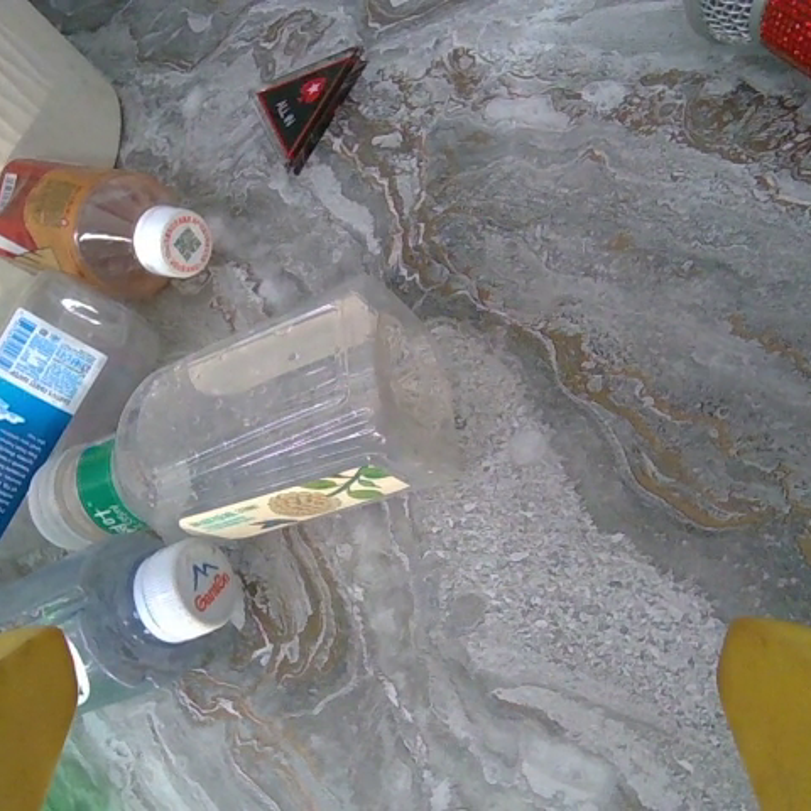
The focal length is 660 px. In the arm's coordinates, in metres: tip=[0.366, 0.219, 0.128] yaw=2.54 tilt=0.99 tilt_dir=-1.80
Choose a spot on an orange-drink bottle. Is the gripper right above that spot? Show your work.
Orange-drink bottle: at (85, 218)
Spot straight below the gripper: (591, 685)
Gap right in the picture: about -0.178 m
Gap up in the picture: about 0.193 m
Picture right, in the arm's axes = (cos(yaw), sin(yaw)) = (cos(2.54), sin(2.54)) = (-0.824, 0.566)
Picture up, in the arm's axes = (-sin(yaw), cos(yaw)) = (-0.566, -0.824)
Move = gap right * picture right + gap up * picture up = -0.178 * (-0.824, 0.566) + 0.193 * (-0.566, -0.824) = (0.037, -0.260) m
Goal = tip + move = (0.366, 0.219) + (0.037, -0.260) = (0.403, -0.041) m
Length of the move = sqrt(0.037^2 + (-0.260)^2) = 0.263 m
Lined up (within 0.02 m)? 0.263 >= 0.02, so no
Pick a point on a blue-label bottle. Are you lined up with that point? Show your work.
Blue-label bottle: at (9, 406)
Spot straight below the gripper: (591, 685)
Gap right in the picture: about -0.201 m
Gap up in the picture: about 0.109 m
Picture right, in the arm's axes = (cos(yaw), sin(yaw)) = (cos(2.54), sin(2.54)) = (-0.824, 0.566)
Picture up, in the arm's axes = (-sin(yaw), cos(yaw)) = (-0.566, -0.824)
Move = gap right * picture right + gap up * picture up = -0.201 * (-0.824, 0.566) + 0.109 * (-0.566, -0.824) = (0.104, -0.204) m
Goal = tip + move = (0.366, 0.219) + (0.104, -0.204) = (0.470, 0.015) m
Length of the move = sqrt(0.104^2 + (-0.204)^2) = 0.229 m
Lined up (within 0.02 m)? 0.229 >= 0.02, so no
